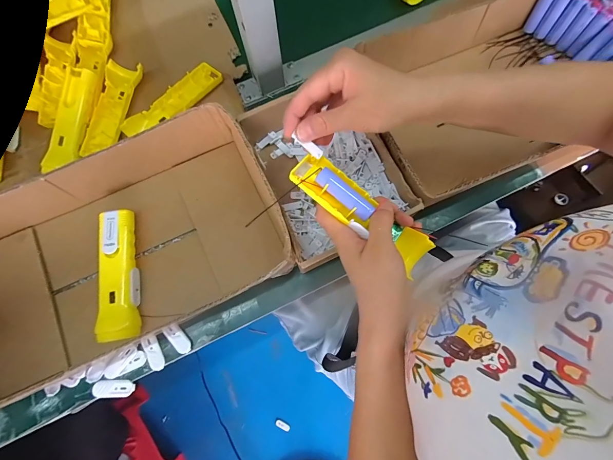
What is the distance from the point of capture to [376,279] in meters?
0.259

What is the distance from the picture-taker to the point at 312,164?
315 millimetres

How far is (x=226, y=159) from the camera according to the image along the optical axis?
421mm

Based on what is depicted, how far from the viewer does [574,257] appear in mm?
199

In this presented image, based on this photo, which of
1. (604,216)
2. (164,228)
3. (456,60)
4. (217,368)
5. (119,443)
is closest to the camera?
(604,216)

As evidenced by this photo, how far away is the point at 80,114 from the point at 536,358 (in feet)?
1.911

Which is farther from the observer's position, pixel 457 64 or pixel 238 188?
pixel 457 64

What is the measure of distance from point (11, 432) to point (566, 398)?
58.5 centimetres

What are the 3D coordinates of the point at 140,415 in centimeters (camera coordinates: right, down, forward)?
(-56.7, 63.4, 101.2)

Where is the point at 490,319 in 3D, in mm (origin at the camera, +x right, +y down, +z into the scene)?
(132, 64, 212)

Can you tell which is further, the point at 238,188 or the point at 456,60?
the point at 456,60

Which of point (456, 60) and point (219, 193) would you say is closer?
point (219, 193)

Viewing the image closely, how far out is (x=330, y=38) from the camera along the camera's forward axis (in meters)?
0.583

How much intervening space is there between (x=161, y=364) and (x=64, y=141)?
339mm

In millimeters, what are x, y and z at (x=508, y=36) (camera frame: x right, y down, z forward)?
(323, -311, 474)

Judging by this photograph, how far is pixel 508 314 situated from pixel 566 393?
2.42 inches

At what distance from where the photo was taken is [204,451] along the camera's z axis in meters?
1.060

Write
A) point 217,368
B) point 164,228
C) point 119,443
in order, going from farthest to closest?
point 217,368
point 119,443
point 164,228

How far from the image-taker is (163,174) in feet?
1.358

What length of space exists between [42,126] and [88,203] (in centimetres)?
15.4

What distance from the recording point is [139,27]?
483 mm

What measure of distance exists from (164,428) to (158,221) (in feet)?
3.239

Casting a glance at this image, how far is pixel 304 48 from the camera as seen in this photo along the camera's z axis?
0.590 metres
